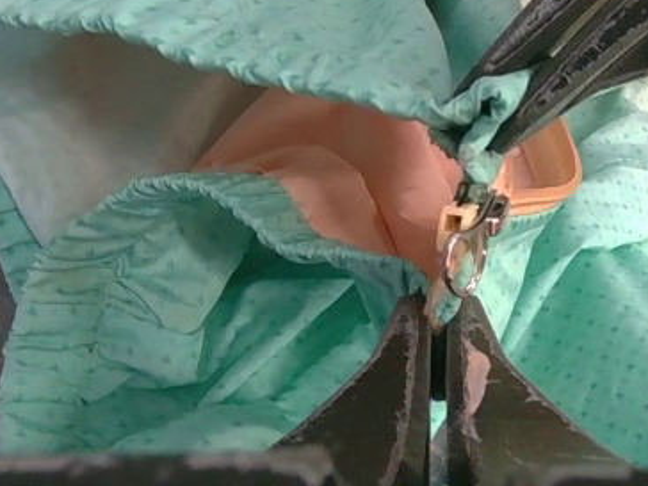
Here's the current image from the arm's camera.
which farther the spot at (552, 173) vs the spot at (584, 146): The spot at (584, 146)
the spot at (66, 299) depth from viewpoint: 0.201 m
depth of the spot at (324, 415): 0.092 m
camera proximity the spot at (164, 129) vs the spot at (394, 346): The spot at (394, 346)
the spot at (47, 168) distance from viewpoint: 0.226 m
